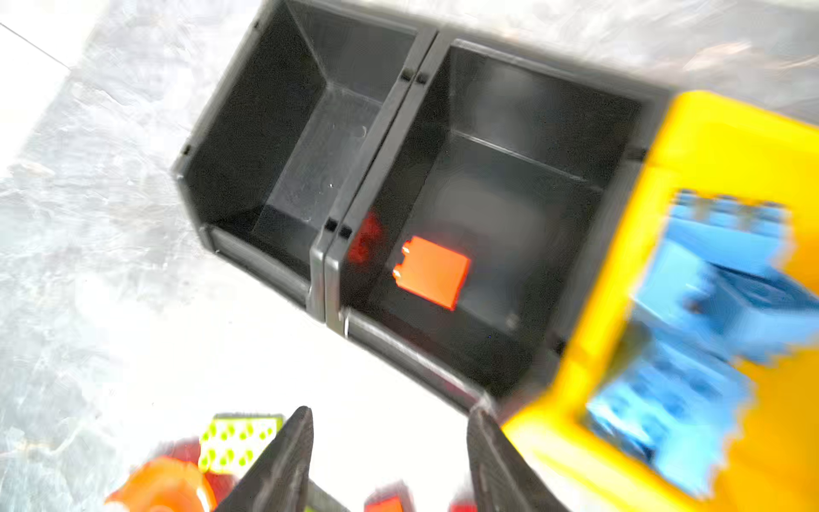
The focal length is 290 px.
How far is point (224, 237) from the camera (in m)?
0.207
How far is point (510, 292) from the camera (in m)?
0.198
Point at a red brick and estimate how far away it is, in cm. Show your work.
Pixel: (431, 273)
Edges: (402, 260), (462, 284)
Size in pixels = √((462 - 402)² + (284 - 260)²) = 65 px
Physical size ≈ 4.0 cm
Depth = focal length × physical size / size in pixels = 290 × 4.0 / 65 = 17.8 cm
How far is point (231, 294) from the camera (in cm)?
24.9
